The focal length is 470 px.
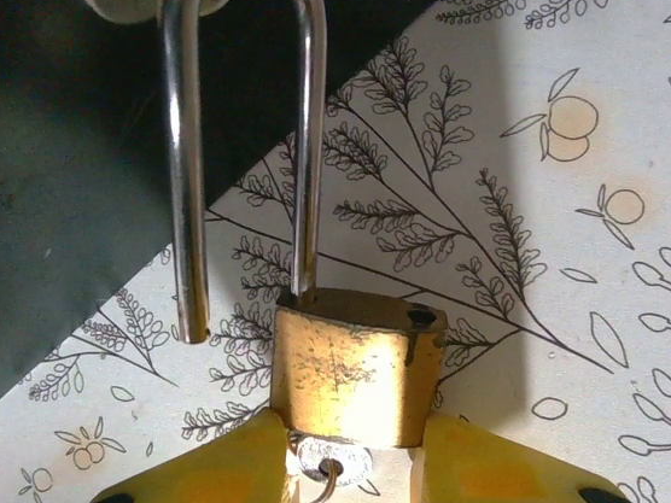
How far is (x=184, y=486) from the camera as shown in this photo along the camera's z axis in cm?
7.0

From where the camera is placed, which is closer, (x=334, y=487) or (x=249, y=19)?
(x=249, y=19)

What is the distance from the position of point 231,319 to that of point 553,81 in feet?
0.280

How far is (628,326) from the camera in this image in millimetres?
87

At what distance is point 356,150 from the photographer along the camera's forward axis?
0.341 ft

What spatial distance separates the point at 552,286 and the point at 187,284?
68 mm

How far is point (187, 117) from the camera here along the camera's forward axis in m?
0.064

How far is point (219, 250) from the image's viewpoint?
11.0 centimetres

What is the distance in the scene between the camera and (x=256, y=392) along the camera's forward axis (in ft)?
0.341

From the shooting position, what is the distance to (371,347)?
8.3cm

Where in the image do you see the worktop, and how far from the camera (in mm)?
(585,214), 91 mm

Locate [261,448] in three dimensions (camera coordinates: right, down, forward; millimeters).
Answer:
(-12, 32, 77)

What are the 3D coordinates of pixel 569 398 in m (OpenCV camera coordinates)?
(0.045, 0.028, 0.088)

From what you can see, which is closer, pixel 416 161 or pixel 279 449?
pixel 279 449

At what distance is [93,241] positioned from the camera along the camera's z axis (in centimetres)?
9.6

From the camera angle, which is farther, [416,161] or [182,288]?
[416,161]

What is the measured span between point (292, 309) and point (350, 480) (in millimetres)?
40

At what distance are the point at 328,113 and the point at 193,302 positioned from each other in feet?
0.178
